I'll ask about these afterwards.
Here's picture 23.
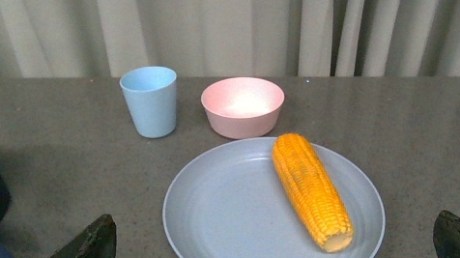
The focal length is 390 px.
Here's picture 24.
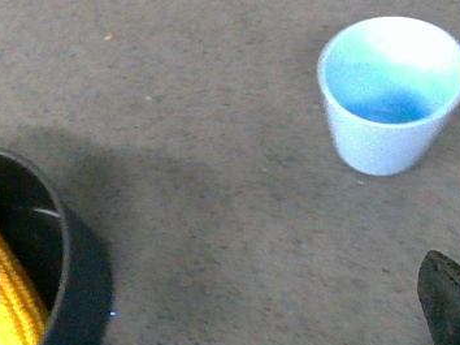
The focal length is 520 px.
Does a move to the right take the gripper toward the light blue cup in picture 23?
no
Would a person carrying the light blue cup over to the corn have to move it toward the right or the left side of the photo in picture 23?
right
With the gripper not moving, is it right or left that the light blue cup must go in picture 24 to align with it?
left
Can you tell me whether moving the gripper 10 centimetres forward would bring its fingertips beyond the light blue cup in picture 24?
no
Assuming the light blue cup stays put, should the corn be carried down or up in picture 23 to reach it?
up
